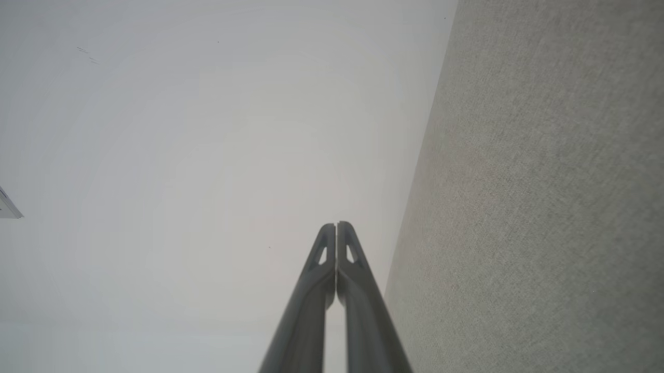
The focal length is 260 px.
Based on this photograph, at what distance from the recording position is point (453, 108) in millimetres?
292

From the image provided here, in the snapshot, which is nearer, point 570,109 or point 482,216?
point 570,109

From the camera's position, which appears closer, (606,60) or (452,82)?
(606,60)

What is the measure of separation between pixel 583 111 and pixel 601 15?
0.05m

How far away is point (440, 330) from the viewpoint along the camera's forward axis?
0.954ft

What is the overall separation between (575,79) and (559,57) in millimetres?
21

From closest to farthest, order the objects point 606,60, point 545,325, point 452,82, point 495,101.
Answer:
1. point 606,60
2. point 545,325
3. point 495,101
4. point 452,82

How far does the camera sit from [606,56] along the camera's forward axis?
4.71 inches

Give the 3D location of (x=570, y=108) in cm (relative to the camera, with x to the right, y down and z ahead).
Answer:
(13.5, -4.4, 14.0)

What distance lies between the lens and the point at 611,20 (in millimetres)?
116

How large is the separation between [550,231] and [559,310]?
1.80 inches

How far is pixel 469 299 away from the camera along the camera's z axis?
0.763 ft

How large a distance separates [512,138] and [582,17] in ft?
0.26

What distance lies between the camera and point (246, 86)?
0.46 m

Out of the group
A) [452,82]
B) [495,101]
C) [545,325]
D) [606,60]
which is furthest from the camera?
[452,82]

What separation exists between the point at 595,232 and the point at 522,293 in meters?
0.07

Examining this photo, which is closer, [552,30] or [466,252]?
[552,30]

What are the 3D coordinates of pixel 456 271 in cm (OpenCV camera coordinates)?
(12.7, 8.7, 25.8)

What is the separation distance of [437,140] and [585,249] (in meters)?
0.23

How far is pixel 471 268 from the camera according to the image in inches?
9.12

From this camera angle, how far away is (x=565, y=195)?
142mm

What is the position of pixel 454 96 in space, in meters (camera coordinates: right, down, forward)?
(0.141, -0.103, 0.292)

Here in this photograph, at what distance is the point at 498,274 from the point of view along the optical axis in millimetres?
196
